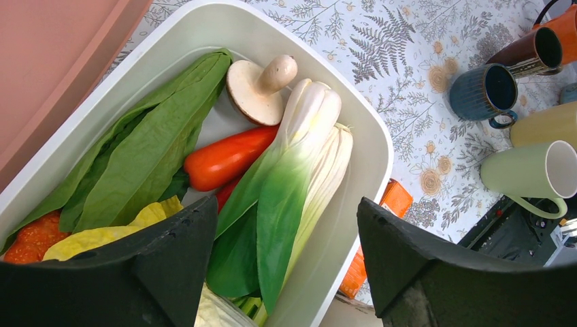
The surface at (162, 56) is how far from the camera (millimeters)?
Approximately 278 mm
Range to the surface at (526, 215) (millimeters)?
Approximately 515 mm
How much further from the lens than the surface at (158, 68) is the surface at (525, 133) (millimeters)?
Approximately 218 mm
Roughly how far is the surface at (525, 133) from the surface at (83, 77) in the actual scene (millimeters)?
Approximately 650 mm
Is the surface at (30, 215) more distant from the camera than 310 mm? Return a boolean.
False
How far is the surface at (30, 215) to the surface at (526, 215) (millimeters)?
Approximately 689 mm
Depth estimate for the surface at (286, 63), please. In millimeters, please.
Approximately 296 mm
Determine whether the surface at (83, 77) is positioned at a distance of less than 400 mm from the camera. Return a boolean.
True
